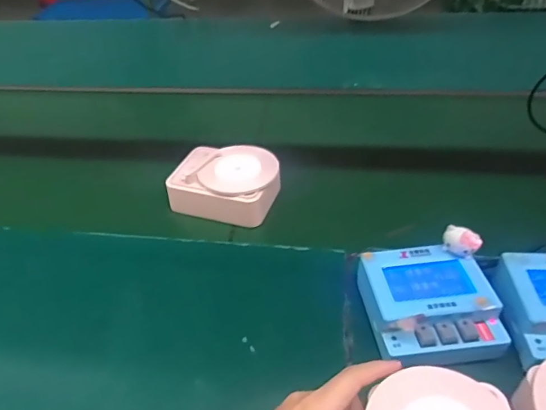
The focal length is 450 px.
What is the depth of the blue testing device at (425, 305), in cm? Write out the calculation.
Opposite edges: (363, 305), (502, 305)
Actual span: about 12.3 cm
Span in the image = 502 - 363 = 139 px
Depth = focal length * actual span / span in the image = 450 * 12.3 / 139 = 39.8 cm
